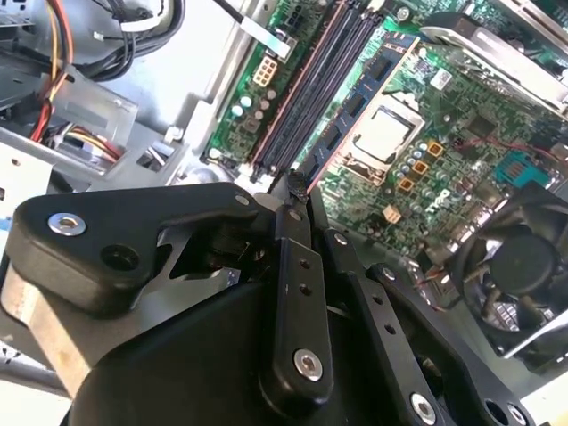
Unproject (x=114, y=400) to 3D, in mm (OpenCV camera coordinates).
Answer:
(-24, 27, 49)

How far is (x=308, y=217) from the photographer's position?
140 millimetres

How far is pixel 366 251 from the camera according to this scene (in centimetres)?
34.3

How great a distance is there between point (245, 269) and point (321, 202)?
0.05 meters

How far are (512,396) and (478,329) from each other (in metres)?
0.21

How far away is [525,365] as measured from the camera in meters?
0.22

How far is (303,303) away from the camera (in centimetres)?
7.8

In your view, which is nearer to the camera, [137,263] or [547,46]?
[137,263]

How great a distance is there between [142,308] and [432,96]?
268mm

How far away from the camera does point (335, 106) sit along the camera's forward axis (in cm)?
27.5

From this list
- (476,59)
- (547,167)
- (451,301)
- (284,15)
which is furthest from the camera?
(451,301)

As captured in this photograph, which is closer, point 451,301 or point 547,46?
point 547,46

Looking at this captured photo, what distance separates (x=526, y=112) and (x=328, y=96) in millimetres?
159

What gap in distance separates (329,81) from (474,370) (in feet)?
0.73

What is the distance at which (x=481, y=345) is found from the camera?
257mm

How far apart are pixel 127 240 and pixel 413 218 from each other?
29.7 cm

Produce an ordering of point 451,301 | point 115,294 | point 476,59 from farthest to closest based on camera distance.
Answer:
point 451,301, point 476,59, point 115,294

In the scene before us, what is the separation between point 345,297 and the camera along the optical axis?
0.314 feet

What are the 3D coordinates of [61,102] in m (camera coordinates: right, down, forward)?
(-0.147, -0.073, 0.230)

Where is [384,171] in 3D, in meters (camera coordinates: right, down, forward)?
(0.085, -0.035, 0.297)

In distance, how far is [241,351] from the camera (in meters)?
0.07

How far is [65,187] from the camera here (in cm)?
20.1

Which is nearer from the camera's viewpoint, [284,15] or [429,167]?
[284,15]
